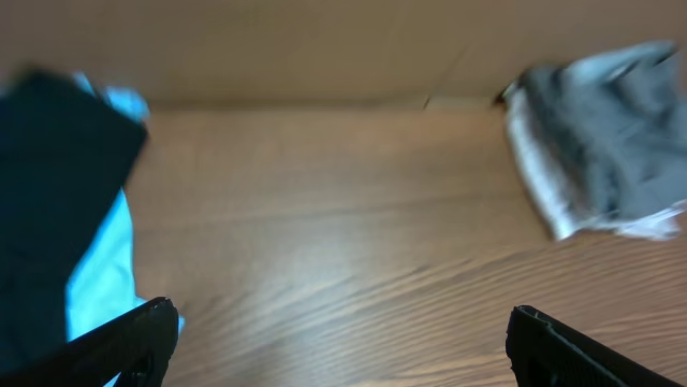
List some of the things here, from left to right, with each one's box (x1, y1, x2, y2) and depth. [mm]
- black cloth: [0, 71, 147, 374]; 370 mm
- bright blue cloth: [65, 74, 148, 341]; 361 mm
- gray folded cloth: [520, 42, 687, 220]; 581 mm

